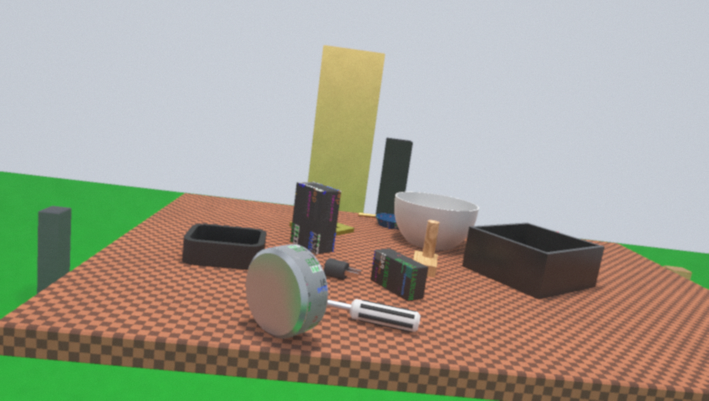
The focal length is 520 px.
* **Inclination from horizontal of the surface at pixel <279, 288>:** 90 degrees
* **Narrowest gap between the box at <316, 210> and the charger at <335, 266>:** 7.4 cm
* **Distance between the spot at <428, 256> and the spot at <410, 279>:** 14.8 cm
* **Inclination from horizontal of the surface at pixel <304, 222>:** 90 degrees
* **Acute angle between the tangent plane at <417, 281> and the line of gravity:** 0 degrees
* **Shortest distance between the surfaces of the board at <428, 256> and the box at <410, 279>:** 5.1 cm
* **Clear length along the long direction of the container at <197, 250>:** 8.6 cm
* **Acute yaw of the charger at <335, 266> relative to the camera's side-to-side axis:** 19 degrees
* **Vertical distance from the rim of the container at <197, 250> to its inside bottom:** 2.4 cm
